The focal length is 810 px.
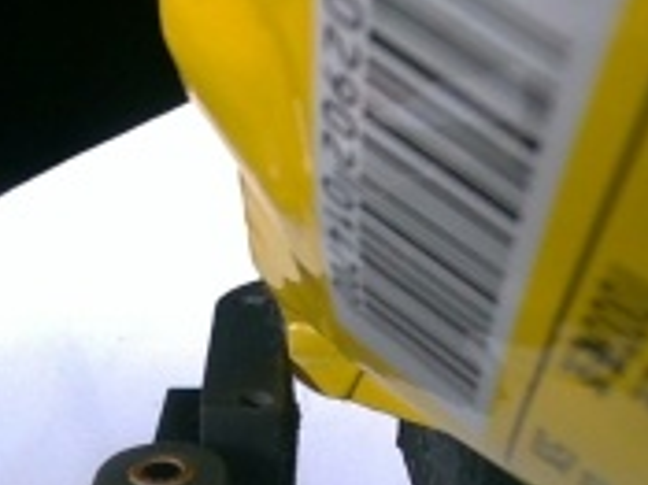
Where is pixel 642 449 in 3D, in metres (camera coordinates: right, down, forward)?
(0.022, 0.015, 0.057)

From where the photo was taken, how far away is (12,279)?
352 millimetres

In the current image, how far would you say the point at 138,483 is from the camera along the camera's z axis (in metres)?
0.070

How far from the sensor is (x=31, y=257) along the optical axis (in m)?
0.360

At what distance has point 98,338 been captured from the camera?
1.008ft

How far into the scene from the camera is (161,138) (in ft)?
1.333

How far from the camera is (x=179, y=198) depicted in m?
0.363

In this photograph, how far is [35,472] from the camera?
26.5 centimetres

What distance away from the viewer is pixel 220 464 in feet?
0.236

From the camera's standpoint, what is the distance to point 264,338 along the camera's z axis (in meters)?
0.095
